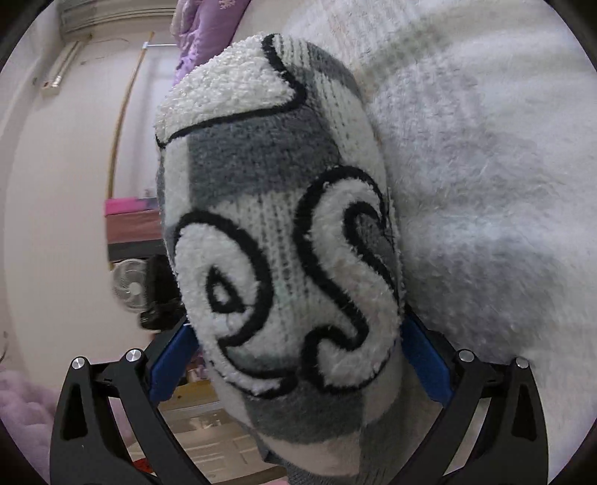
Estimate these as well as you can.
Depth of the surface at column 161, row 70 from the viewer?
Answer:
1.58 m.
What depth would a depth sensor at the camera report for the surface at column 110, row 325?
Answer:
1.29 m.
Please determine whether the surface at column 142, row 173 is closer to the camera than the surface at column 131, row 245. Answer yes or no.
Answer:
No.
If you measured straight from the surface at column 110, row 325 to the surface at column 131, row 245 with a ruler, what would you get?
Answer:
0.74 m.
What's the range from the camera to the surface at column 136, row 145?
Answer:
1.54 m.
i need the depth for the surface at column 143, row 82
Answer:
1.53 m.
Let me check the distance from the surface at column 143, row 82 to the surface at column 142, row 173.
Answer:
1.10 m.
